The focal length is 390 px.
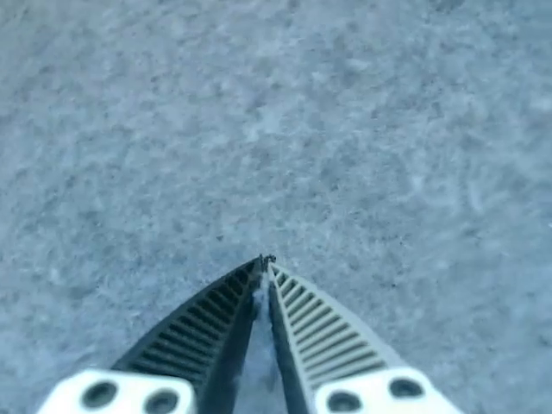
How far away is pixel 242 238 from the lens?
0.141 m

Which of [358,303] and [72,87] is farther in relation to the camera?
[72,87]

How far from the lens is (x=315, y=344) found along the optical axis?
0.092 m

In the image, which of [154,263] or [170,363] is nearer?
[170,363]

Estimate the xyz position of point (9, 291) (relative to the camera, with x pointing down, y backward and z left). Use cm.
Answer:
(3.4, -15.7, 10.8)

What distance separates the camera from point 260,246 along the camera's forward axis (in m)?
0.140

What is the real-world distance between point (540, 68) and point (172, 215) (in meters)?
0.138

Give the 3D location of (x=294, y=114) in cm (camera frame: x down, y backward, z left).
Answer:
(-3.4, -14.3, -0.6)

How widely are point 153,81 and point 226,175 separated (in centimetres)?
5.0

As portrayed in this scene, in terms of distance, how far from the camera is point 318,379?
0.269ft

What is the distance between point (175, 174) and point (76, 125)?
0.049 metres

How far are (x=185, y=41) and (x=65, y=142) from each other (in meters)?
0.063

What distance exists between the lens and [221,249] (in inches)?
5.60

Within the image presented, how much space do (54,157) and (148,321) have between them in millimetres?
78

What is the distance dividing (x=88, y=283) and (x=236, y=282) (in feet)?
0.228

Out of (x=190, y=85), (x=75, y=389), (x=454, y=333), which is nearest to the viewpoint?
(x=75, y=389)

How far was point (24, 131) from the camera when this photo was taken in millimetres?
164

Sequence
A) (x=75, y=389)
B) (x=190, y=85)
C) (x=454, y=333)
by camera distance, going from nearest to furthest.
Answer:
(x=75, y=389), (x=454, y=333), (x=190, y=85)

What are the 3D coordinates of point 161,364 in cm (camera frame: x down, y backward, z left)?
(3.4, -8.4, 2.5)

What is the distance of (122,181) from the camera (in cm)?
15.3

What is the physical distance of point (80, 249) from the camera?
153 mm

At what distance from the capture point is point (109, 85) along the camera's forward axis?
16.0cm

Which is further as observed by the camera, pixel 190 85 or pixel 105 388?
pixel 190 85
